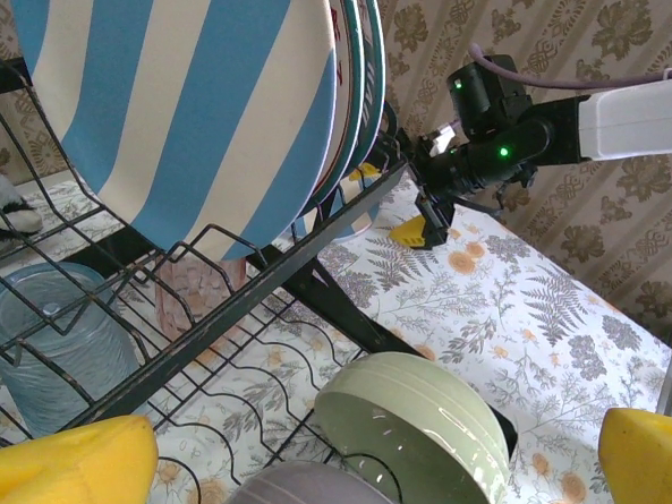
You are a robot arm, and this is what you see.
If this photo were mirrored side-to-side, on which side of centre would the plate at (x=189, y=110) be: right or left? right
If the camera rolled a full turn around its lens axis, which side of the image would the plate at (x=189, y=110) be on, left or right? left
